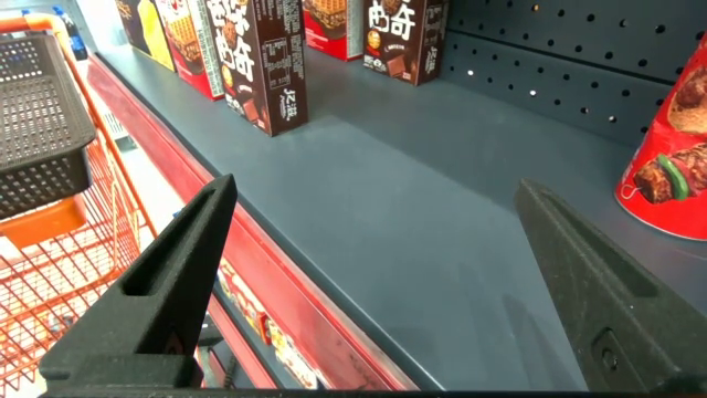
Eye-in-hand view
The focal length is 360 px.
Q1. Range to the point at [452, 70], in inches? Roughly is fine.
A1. 20in.

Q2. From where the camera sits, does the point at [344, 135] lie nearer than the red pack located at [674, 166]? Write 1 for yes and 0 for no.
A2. 0

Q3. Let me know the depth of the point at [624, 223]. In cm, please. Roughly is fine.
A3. 27cm.

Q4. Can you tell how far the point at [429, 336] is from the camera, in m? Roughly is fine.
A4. 0.21m.

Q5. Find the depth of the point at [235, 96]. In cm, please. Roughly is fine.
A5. 41cm.

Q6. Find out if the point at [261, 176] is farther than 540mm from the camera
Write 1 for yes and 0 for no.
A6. 0

